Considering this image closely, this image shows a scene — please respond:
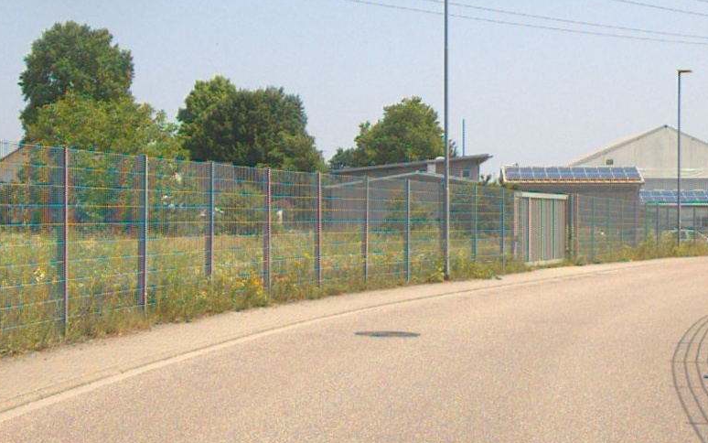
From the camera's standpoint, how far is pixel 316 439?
10000 millimetres

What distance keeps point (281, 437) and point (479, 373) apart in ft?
15.6

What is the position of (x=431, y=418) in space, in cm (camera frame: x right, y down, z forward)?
(58, 141, 1112)

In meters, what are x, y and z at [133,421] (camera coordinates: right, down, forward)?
(-1.60, 1.38, 10.67)

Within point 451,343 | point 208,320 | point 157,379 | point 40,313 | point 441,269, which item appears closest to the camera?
point 157,379

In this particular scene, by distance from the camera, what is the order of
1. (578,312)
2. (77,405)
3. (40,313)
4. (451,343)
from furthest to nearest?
(578,312) → (451,343) → (40,313) → (77,405)

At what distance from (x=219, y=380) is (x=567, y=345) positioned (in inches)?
219

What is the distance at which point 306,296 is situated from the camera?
24854mm

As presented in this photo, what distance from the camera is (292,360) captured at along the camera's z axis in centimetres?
1517

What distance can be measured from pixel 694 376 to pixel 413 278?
54.9ft

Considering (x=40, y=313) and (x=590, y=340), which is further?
(x=590, y=340)

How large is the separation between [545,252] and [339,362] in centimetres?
2905

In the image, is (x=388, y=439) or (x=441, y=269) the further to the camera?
(x=441, y=269)

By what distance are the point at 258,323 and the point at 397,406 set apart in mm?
7638

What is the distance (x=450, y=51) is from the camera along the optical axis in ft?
108

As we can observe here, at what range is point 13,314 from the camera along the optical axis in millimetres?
15220

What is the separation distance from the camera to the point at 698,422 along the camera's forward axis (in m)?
11.3

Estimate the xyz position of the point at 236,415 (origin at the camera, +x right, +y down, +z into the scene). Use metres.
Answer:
(-0.88, 1.38, 11.08)

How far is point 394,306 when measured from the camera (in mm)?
23828

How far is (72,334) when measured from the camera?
53.5 feet

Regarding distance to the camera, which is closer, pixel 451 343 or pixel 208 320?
pixel 451 343

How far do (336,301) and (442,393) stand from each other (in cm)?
1174

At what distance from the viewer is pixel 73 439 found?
978cm
